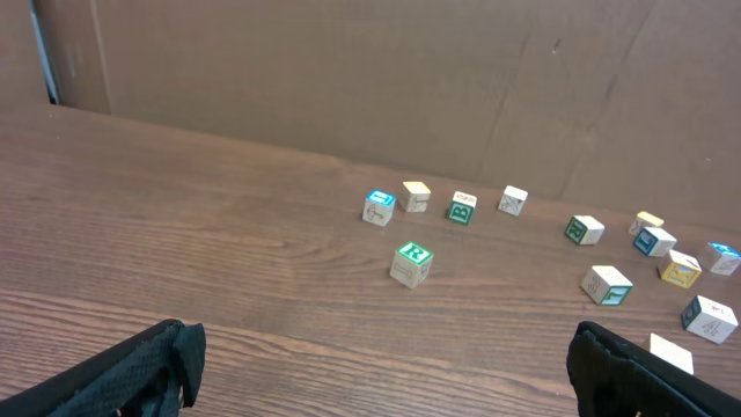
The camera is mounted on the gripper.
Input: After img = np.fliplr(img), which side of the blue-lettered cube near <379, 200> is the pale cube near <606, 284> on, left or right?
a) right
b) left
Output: b)
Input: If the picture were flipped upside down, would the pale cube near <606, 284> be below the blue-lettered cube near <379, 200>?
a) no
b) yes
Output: a)
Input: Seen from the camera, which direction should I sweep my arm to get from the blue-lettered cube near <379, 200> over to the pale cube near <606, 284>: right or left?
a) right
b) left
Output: a)
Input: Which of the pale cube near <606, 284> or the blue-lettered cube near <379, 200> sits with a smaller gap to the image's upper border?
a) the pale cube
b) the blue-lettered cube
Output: b)
